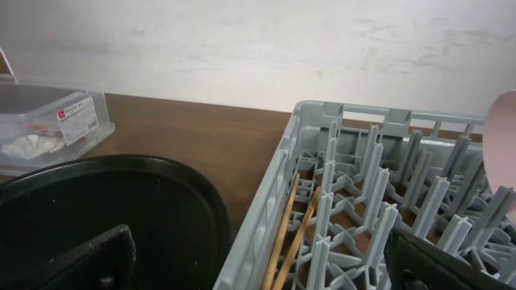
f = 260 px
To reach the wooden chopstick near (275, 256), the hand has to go right.
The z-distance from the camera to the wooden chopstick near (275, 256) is 25.7 centimetres.
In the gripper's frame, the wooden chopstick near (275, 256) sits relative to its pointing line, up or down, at 13.6 centimetres down.
